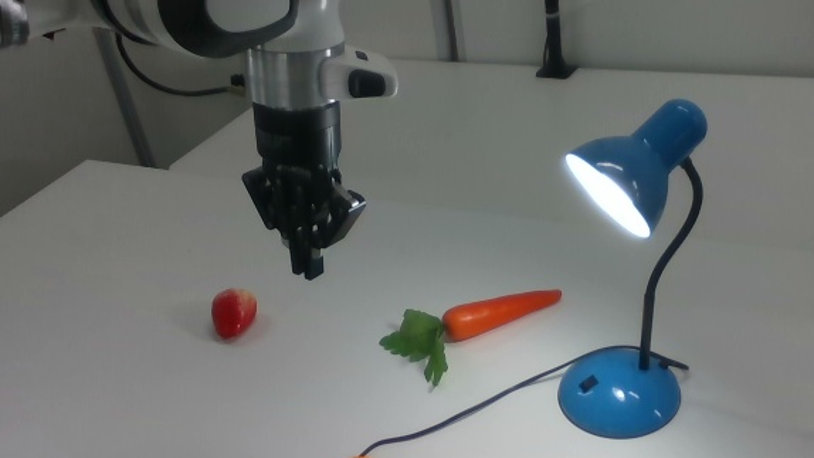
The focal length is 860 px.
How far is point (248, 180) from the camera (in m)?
0.811
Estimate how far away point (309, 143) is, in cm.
73.7
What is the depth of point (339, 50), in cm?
71.9
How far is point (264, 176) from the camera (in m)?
0.810
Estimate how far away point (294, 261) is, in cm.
82.6
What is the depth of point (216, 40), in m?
0.619
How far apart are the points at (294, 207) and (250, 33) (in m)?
0.207
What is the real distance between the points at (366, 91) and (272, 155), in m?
0.099
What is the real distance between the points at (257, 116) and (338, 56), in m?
0.090
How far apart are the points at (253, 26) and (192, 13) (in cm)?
4.6
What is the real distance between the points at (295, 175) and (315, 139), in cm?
5.2
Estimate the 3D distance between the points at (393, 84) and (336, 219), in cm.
13.0
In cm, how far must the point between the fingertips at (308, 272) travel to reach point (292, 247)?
3.4
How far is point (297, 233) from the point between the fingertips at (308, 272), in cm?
4.3
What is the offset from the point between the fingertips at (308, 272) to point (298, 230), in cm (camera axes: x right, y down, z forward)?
-0.6, -4.1, -1.8
